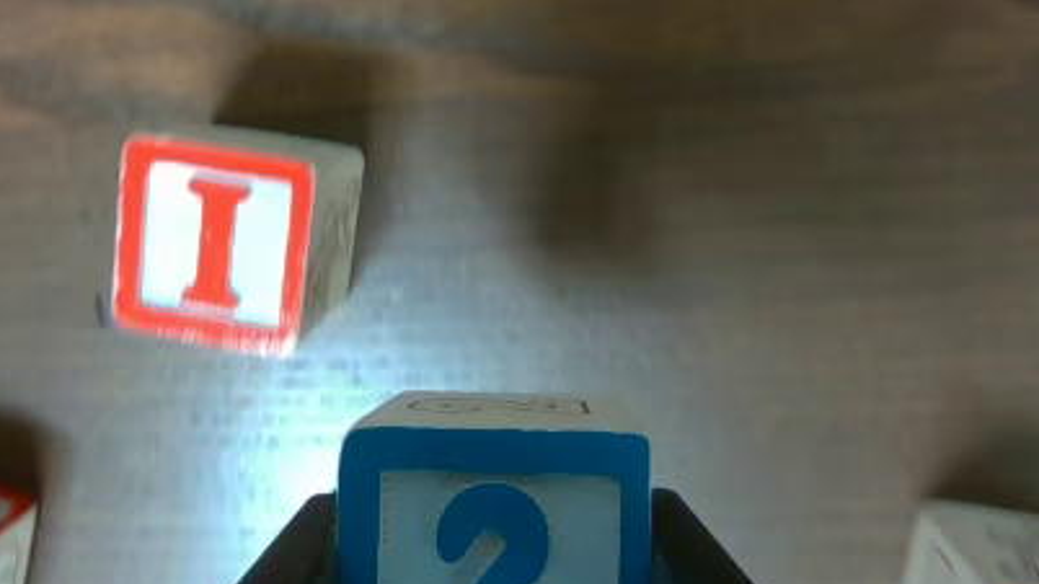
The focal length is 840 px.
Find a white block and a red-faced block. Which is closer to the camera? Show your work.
White block: pixel (494, 510), depth ≈ 7.8 cm
Red-faced block: pixel (236, 195), depth ≈ 12.3 cm
Depths: 7.8 < 12.3
Closer to the camera: white block
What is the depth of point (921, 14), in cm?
13.8
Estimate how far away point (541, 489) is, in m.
0.078
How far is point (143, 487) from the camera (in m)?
0.168
